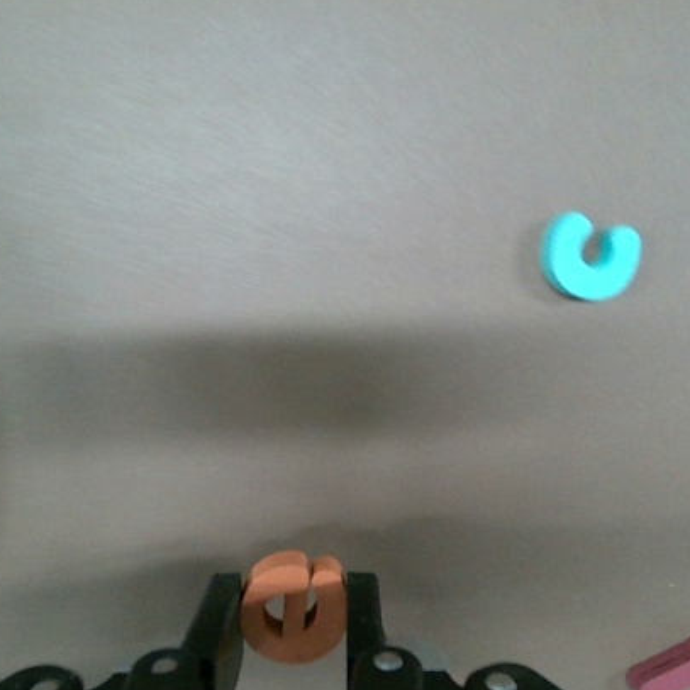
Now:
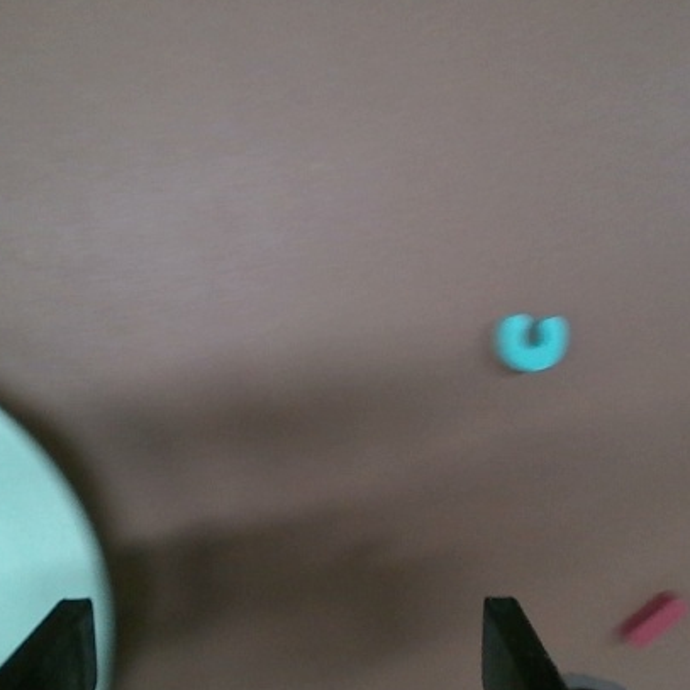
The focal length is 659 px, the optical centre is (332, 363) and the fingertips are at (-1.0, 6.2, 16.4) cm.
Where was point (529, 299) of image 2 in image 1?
[597, 198]
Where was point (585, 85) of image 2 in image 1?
out of view
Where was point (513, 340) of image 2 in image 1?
[564, 252]
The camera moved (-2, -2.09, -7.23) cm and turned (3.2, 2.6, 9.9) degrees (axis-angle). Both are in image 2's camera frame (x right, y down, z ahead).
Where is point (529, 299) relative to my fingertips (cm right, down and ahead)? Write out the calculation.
Match in image 1: (597, 198)
Lens distortion: small
Without the rotation = (597, 198) rotated by (-3.2, -2.6, -9.9) degrees = (532, 200)
Parallax in y = 200 − 299 = -99 px
Pixels from centre = 200 − 363 = -163 px
Depth = (focal length × move down − pixels from centre × move ahead) / parallax = (659 × (-2.09) − (-163) × (-7.23)) / (-99) = (-1377.31 − 1178.49) / (-99) = -2555.8 / (-99) = 25.8 cm
Right of the camera = (x − centre x) × depth / focal length = (529 − 332) × 25.8 / 659 = 7.7 cm
Down from the camera = (y − centre y) × depth / focal length = (299 − 363) × 25.8 / 659 = -2.5 cm
Offset = (right, down, depth) − fingertips = (7.7, -2.5, 25.8) − (-1.0, 6.2, 16.4) = (8.7, -8.7, 9.4) cm
Would closing now pinch that exact spot? no
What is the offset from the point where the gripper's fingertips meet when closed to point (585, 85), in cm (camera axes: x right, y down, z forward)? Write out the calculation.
Match in image 1: out of view, so can't triangulate
Estimated depth ≈ 25.6 cm
Right of the camera = (x − centre x) × depth / focal length = (585 − 332) × 25.6 / 659 = 9.8 cm
Down from the camera = (y − centre y) × depth / focal length = (85 − 363) × 25.6 / 659 = -10.8 cm
Offset = (right, down, depth) − fingertips = (9.8, -10.8, 25.6) − (-1.0, 6.2, 16.4) = (10.8, -17.0, 9.2) cm
Would closing now pinch that exact spot? no
